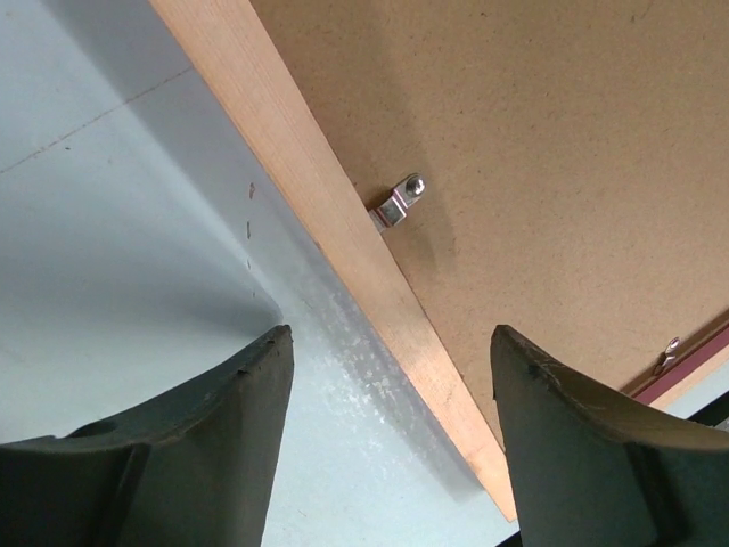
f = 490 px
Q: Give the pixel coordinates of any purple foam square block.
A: This photo doesn't show any purple foam square block.
Q: Give the pixel coordinates of a wooden rail.
A: 297,171
Q: what's the real distance pixel 175,352 to pixel 263,319
A: 26 millimetres
Q: What's the depth of pixel 416,245 in this frame?
A: 149 millimetres
